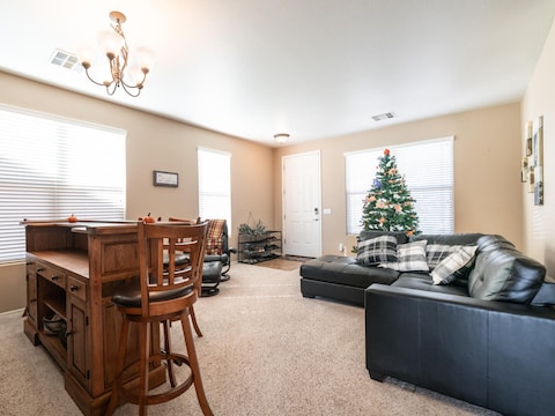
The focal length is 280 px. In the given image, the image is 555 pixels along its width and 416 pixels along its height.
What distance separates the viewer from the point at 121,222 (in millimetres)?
2056

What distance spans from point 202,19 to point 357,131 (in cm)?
420

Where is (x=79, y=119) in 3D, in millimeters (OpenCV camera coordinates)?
(-2622, -1167, 3328)

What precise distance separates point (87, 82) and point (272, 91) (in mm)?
2301

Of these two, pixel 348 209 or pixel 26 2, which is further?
pixel 348 209

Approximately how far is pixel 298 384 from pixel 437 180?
4531mm

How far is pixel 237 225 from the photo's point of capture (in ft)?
19.3

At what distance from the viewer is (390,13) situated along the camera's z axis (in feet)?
7.70

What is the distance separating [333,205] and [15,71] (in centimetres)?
551

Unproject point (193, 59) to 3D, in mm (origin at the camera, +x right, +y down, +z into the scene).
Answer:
(-875, -1525, 2748)

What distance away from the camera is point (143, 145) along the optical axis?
13.4ft

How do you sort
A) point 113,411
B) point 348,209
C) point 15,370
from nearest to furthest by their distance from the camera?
1. point 113,411
2. point 15,370
3. point 348,209

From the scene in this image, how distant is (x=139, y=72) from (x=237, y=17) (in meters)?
0.94

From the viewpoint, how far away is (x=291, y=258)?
6454 millimetres

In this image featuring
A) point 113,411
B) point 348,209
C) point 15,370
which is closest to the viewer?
point 113,411

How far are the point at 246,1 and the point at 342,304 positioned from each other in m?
3.16

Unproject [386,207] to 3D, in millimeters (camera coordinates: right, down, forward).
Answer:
(1685, -10, 4680)

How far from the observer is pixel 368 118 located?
5.02 metres

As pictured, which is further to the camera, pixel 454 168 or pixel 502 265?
pixel 454 168

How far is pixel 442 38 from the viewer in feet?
9.09

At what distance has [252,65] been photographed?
297 cm

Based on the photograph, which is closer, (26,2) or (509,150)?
(26,2)

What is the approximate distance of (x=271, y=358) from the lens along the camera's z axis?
2.16m
